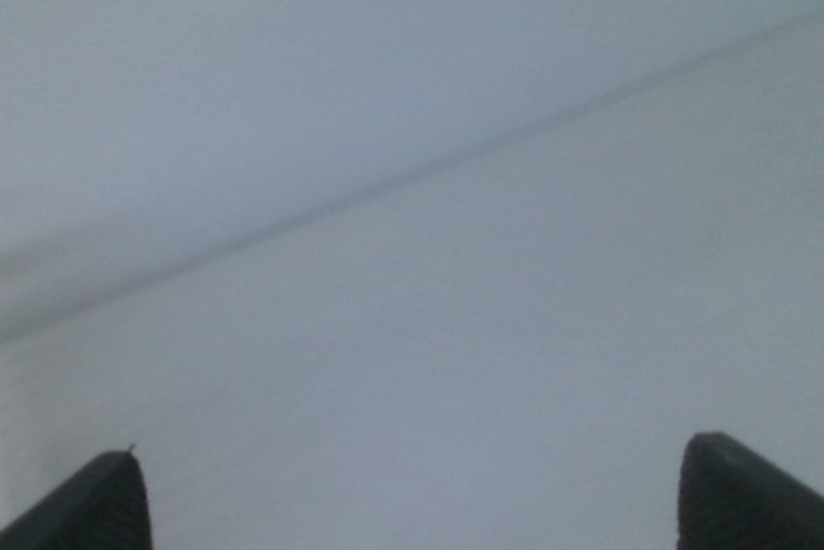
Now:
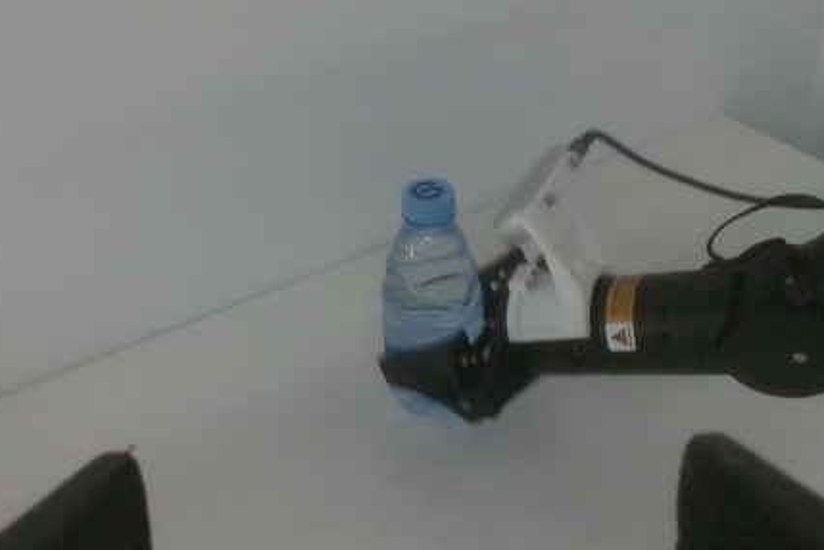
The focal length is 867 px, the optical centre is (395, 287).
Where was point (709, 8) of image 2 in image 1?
out of view
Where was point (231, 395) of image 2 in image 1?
[363, 312]
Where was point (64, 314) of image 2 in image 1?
[201, 223]
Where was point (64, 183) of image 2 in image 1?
[205, 97]
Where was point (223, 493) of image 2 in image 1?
[358, 415]
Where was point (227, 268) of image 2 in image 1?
[359, 178]
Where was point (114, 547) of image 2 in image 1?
on the gripper
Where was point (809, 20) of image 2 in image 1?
out of view
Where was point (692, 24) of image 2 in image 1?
out of view
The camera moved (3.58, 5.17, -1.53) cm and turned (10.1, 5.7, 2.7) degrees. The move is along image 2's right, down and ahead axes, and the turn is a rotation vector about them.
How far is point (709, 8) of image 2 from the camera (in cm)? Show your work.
Same point in image 1: out of view, so can't triangulate
Estimated depth ≈ 82.0 cm
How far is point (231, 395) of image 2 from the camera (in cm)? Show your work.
Same point in image 1: (363, 312)
Lens distortion: small
With the camera's turn undone = (363, 312) rotated by (-10.1, -5.7, -2.7) degrees = (279, 472)
Disparity in y = 472 - 395 = 77 px
Pixels from centre = 472 - 287 = 185 px
Depth = (focal length * move down - pixels from centre * move ahead) / disparity = (867 * 5.17 - 185 * (-1.53)) / 77 = (4482.39 - (-283.05)) / 77 = 4765.44 / 77 = 61.9 cm
